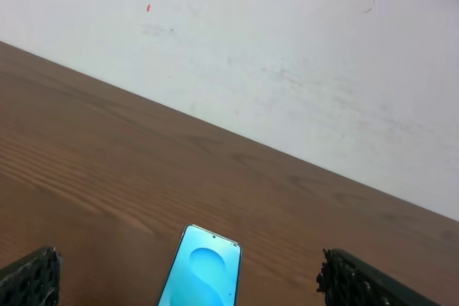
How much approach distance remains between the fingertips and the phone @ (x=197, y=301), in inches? 4.3 inches.
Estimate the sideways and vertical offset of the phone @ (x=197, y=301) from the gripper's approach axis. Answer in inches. Right by 0.3 inches and down by 6.2 inches.
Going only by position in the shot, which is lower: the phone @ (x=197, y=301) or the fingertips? The phone @ (x=197, y=301).
